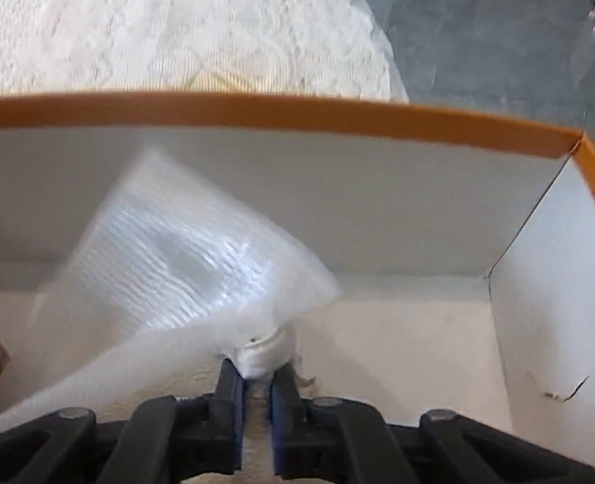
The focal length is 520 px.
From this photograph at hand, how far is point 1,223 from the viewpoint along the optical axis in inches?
8.34

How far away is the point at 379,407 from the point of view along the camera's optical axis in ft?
0.75

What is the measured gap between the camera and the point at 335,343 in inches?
9.59

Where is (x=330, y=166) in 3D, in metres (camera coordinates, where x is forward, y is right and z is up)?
(0.197, 0.012, 0.028)

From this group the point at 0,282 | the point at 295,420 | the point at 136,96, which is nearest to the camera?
the point at 295,420

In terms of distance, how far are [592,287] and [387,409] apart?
10.5cm

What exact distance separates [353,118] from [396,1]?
4.053ft

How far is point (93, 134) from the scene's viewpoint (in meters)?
0.17

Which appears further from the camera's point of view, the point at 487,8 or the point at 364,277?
the point at 487,8

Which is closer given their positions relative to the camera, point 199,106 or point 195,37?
point 199,106

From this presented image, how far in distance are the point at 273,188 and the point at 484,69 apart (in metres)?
1.09

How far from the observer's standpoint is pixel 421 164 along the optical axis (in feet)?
0.65

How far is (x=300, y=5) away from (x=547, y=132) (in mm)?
292

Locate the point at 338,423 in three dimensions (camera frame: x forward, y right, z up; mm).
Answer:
(88, 7, -31)

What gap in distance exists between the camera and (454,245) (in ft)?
0.81

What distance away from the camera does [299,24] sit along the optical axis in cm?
39.6

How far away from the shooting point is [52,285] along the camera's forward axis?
23.9 centimetres

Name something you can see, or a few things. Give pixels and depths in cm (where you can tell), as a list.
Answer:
- sheet (184, 263)
- cream cloth (268, 350): 11.6 cm
- box floor (408, 340): 24.9 cm
